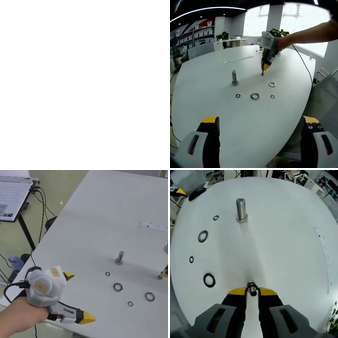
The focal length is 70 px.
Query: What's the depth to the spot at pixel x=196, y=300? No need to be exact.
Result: Estimated at 0.12 m.
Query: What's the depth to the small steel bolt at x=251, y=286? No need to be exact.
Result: Estimated at 0.12 m.
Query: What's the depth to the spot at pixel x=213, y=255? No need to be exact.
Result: Estimated at 0.16 m.
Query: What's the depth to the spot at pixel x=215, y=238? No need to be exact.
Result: Estimated at 0.17 m.
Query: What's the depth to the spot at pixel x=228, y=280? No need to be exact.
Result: Estimated at 0.15 m.
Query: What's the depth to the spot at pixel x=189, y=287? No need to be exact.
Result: Estimated at 0.13 m.
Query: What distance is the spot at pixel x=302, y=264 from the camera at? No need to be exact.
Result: Depth: 0.17 m.
